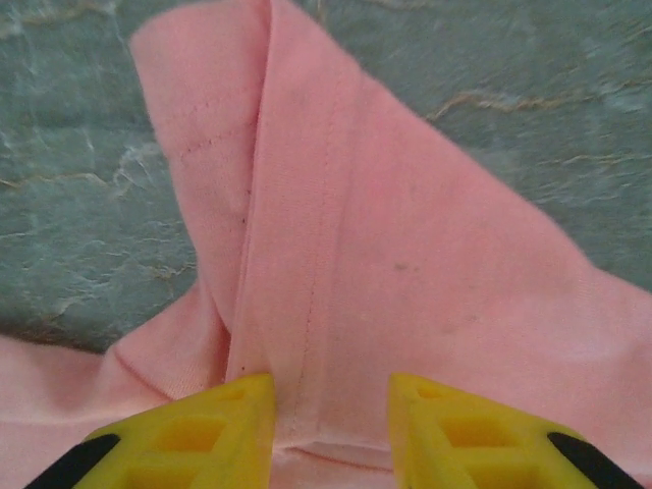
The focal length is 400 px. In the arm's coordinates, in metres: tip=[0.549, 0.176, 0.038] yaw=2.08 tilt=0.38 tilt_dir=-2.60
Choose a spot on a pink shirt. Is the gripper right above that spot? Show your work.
Pink shirt: at (408, 255)
Where the gripper would land: (332, 379)
Error right in the image ~ 0.020 m
Error up in the image ~ 0.031 m
Image right, in the arm's axes = (cos(yaw), sin(yaw)) = (cos(2.08), sin(2.08)) = (-0.487, 0.873)
Image up, in the arm's axes = (-sin(yaw), cos(yaw)) = (-0.873, -0.487)
Move = error right * image right + error up * image up = 0.020 * (-0.487, 0.873) + 0.031 * (-0.873, -0.487) = (-0.037, 0.002) m
Goal = tip + move = (0.549, 0.176) + (-0.037, 0.002) = (0.512, 0.178) m
Length of the move = sqrt((-0.037)**2 + 0.002**2) = 0.037 m
Lined up (within 0.02 m)? 0.037 >= 0.02, so no
